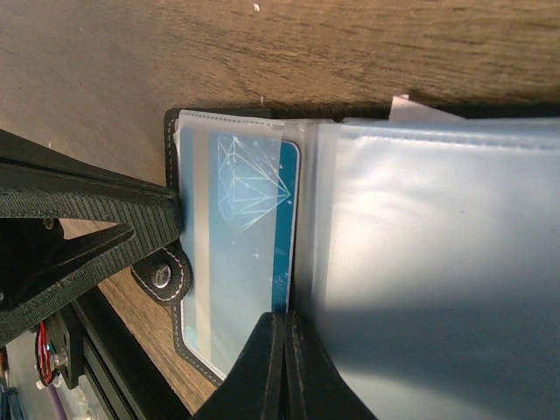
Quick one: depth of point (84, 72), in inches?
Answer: Close to 7.3 in.
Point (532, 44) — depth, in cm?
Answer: Around 5.5 cm.
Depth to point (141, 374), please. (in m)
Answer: Roughly 0.205 m from the viewpoint.
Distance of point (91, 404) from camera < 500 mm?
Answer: yes
